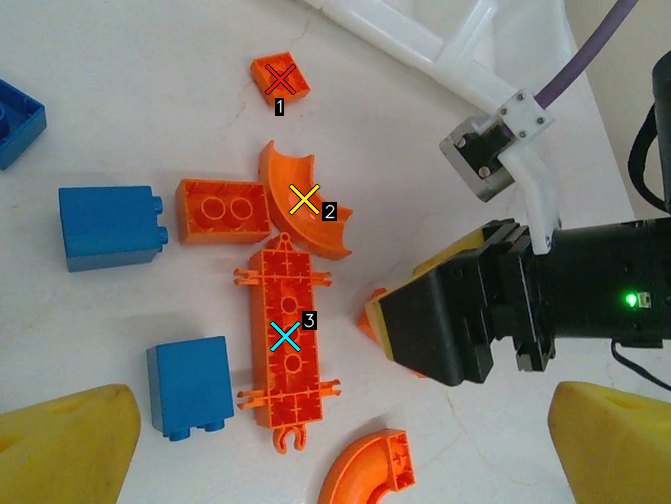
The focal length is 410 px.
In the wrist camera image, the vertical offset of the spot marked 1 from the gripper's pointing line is 5.6 centimeters up.
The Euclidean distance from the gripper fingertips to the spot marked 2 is 18.8 centimeters.
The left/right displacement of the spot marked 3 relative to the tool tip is 3.1 centimeters to the left.
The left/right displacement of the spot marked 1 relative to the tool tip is 4.3 centimeters to the left.
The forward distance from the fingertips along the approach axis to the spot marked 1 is 24.5 centimeters.
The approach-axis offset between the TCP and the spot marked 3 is 12.0 centimeters.
